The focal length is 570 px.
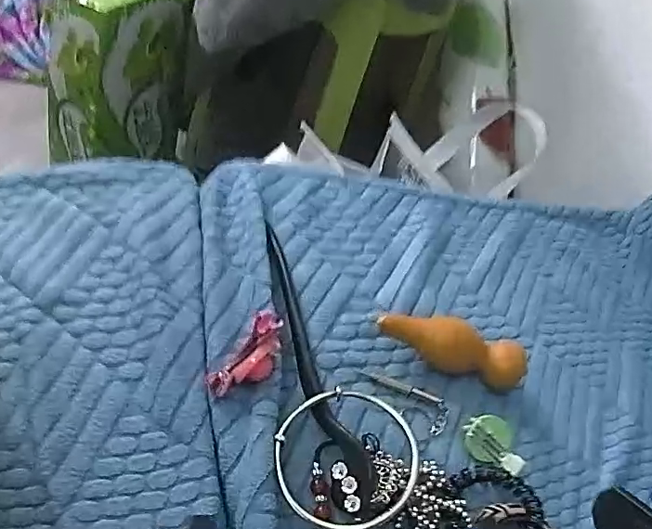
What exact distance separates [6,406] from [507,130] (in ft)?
2.326

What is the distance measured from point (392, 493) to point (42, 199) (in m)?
0.253

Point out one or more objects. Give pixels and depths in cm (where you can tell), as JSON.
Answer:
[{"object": "ball chain", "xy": [434, 509]}, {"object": "green carton", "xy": [117, 63], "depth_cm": 69.5}, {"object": "silver bangle", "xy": [293, 488]}, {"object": "black hair stick", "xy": [293, 322], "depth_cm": 29.0}, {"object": "orange gourd", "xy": [451, 350], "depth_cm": 29.0}, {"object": "green charm", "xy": [489, 438], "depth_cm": 27.2}]

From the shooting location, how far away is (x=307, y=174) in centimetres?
37.5

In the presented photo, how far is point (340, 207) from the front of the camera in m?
0.362

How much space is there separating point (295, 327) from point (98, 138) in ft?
1.966

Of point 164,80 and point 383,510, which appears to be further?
point 164,80

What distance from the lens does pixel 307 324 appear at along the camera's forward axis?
0.297 m

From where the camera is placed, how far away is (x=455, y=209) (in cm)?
40.5

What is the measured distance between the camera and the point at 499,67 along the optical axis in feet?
2.480

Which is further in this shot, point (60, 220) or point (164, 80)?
point (164, 80)

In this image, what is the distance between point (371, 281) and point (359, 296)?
1.4cm

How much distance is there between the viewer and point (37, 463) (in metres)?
0.211

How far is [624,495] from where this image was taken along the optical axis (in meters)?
0.173

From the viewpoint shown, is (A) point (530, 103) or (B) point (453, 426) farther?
(A) point (530, 103)

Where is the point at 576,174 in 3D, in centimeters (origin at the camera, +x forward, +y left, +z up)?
(66.0, -30.5, 12.3)

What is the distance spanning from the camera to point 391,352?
0.303 meters

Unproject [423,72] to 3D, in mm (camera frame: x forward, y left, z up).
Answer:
(821, -142, 292)
